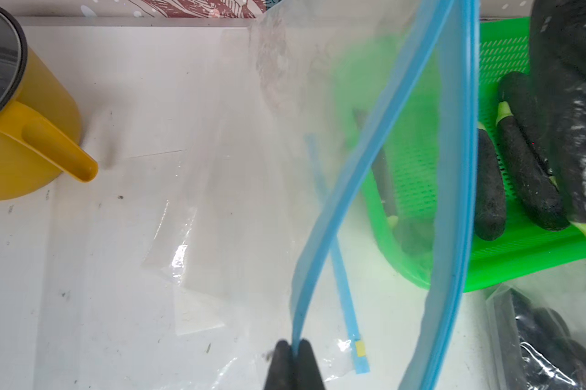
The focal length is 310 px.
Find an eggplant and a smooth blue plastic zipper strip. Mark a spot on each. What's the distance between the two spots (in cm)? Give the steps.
Eggplant: at (489, 227), depth ≈ 34.7 cm
Smooth blue plastic zipper strip: at (358, 347), depth ≈ 32.4 cm
Difference in the image plane ≈ 19.1 cm
Depth difference = 34.7 - 32.4 = 2.3 cm
Distance = √(difference in the image plane² + depth difference²) = √(19.1² + 2.3²) = 19.2 cm
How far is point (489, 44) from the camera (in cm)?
38.4
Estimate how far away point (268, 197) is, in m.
0.380
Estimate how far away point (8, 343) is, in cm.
30.7
